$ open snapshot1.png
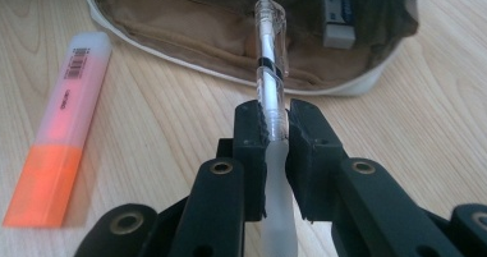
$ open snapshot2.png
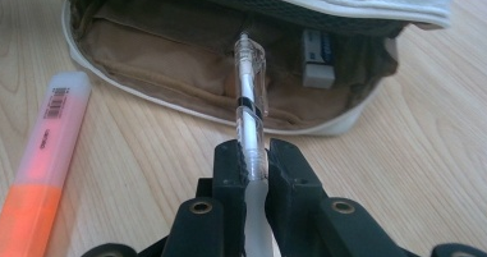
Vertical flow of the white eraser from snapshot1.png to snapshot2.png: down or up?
Down.
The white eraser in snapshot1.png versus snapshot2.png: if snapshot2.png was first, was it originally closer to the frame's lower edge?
Yes.
